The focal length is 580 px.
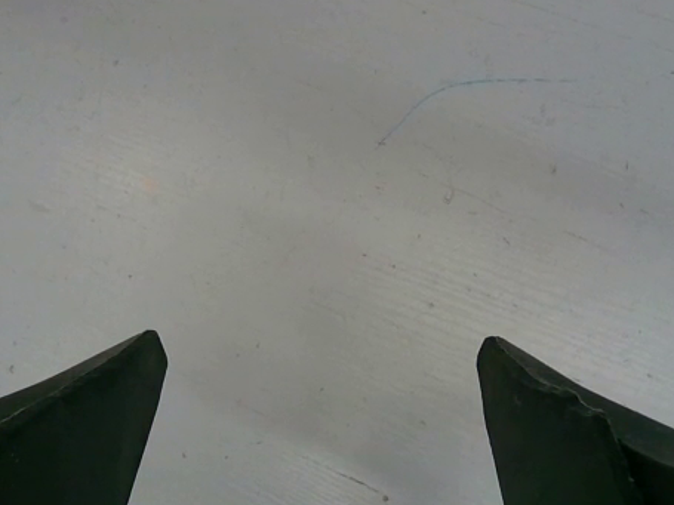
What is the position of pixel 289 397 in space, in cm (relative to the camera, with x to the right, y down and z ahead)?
(-2.1, 6.4, 25.1)

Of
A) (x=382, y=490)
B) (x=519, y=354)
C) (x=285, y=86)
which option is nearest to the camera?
(x=519, y=354)

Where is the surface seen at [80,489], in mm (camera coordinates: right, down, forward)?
(-46, 43, 102)

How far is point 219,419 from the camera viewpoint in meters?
0.254

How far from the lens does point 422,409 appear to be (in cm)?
24.2

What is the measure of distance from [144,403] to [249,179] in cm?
15.6

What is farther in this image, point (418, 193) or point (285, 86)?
point (285, 86)

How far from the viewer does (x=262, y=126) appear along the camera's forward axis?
280 millimetres

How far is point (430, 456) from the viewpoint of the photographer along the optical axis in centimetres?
23.7

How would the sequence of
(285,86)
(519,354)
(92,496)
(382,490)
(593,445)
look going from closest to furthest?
(593,445), (92,496), (519,354), (382,490), (285,86)

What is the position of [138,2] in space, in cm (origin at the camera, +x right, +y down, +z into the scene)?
(-10.2, -12.8, 30.5)

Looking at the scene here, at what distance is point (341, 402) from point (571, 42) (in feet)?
0.630

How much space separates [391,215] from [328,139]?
1.86 inches

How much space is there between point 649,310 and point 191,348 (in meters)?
0.198

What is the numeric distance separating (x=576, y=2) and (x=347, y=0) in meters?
0.107

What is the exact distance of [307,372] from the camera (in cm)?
25.2

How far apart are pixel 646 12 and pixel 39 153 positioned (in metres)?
0.297

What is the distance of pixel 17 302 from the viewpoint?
280mm

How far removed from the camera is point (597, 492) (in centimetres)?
8.0

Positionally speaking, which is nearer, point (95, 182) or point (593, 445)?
point (593, 445)

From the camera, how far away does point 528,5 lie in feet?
0.895

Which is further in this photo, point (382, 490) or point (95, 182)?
point (95, 182)

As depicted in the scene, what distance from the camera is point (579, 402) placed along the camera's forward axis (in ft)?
0.317
